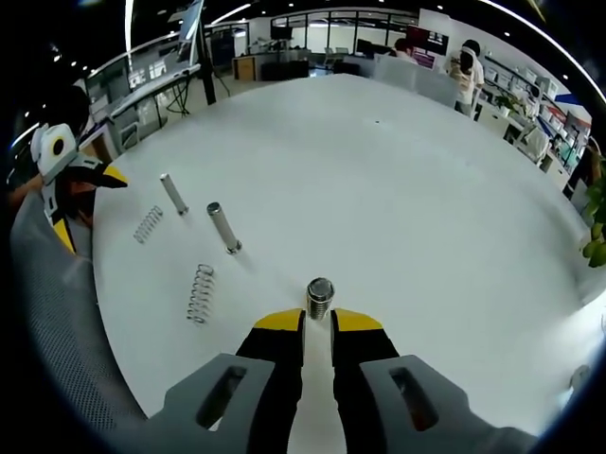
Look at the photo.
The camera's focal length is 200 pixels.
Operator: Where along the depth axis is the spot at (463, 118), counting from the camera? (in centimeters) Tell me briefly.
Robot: The camera sees the spot at (463, 118) at a depth of 57.6 cm.
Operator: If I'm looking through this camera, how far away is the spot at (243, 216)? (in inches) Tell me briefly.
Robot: Relative to the camera, the spot at (243, 216) sits at a depth of 8.3 in.
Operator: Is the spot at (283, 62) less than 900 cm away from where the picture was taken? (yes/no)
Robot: yes
